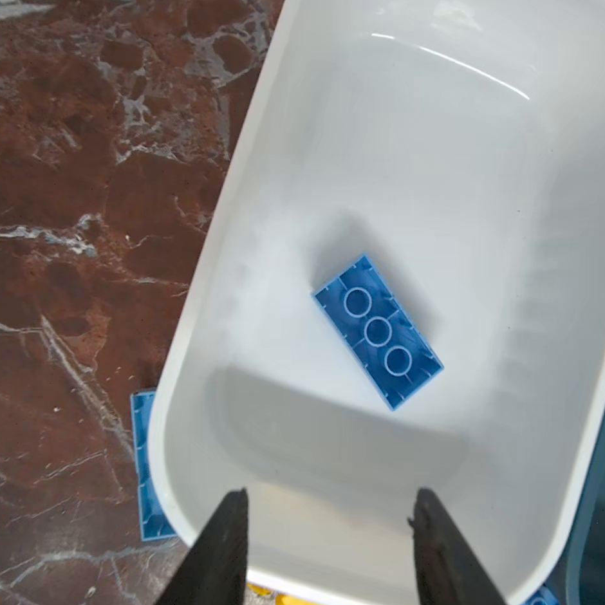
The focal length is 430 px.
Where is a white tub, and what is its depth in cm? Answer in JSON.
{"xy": [457, 141], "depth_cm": 22.9}
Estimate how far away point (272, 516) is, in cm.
18.2
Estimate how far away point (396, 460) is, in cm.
22.0
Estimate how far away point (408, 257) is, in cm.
22.5
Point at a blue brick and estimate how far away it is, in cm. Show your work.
Position in the image: (398, 359)
Edge pixels: (339, 274), (418, 389)
Size in pixels = sqrt((418 - 339)^2 + (389 - 274)^2) = 140 px
Physical size ≈ 6.2 cm
Depth = focal length * physical size / size in pixels = 430 * 6.2 / 140 = 19.0 cm
